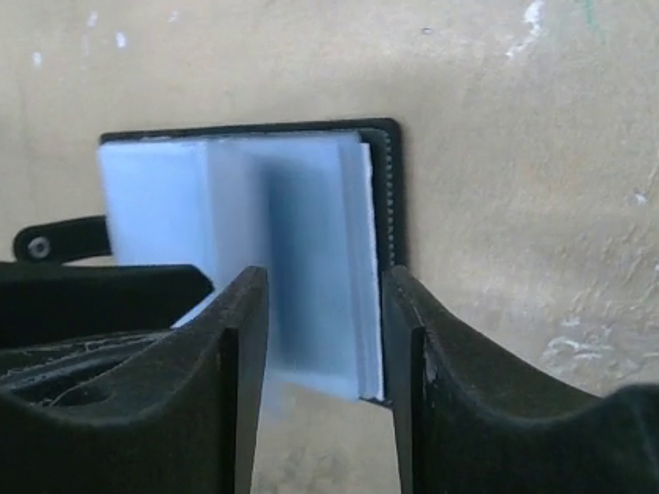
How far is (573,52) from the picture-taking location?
0.548 ft

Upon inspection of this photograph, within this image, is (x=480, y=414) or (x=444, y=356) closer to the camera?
(x=480, y=414)

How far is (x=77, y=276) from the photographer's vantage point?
19.9cm

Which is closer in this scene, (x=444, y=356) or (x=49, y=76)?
(x=444, y=356)

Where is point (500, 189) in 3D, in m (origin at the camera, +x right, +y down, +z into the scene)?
(0.053, -0.018, 0.190)

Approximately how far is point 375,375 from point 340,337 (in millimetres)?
19

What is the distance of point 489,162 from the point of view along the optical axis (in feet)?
0.621

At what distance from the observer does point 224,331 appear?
10.2 cm

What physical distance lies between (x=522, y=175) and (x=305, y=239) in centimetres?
8.1

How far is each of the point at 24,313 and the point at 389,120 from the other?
0.436ft

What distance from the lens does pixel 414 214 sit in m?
0.210

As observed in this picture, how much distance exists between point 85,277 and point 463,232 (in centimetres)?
12.3

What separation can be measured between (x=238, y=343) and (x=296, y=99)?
144 millimetres

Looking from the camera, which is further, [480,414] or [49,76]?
[49,76]

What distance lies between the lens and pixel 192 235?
0.860 ft

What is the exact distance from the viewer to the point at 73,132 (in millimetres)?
313

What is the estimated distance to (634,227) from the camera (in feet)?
0.557

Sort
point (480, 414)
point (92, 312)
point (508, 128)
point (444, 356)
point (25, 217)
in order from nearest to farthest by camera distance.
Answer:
1. point (480, 414)
2. point (444, 356)
3. point (508, 128)
4. point (92, 312)
5. point (25, 217)

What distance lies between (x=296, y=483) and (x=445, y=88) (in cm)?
18.7

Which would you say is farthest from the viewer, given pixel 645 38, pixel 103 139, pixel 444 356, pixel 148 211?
pixel 103 139

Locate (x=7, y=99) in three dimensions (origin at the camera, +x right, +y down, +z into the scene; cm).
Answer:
(-18.2, -8.3, 34.2)

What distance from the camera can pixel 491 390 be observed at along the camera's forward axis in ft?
0.252

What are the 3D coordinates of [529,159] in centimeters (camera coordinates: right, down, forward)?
(5.9, -2.6, 18.2)
